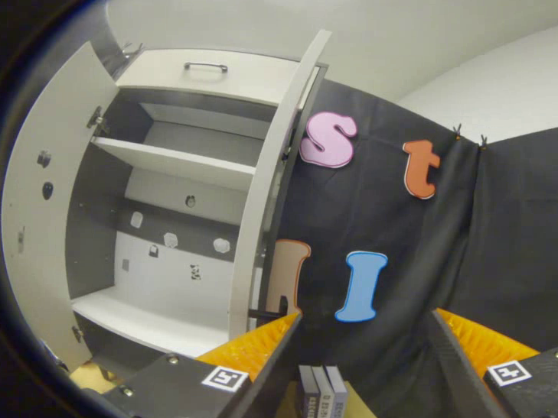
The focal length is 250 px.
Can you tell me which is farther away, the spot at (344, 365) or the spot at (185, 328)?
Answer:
The spot at (344, 365).
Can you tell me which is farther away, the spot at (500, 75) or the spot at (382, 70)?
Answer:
The spot at (382, 70).
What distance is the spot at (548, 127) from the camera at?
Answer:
0.415 m.
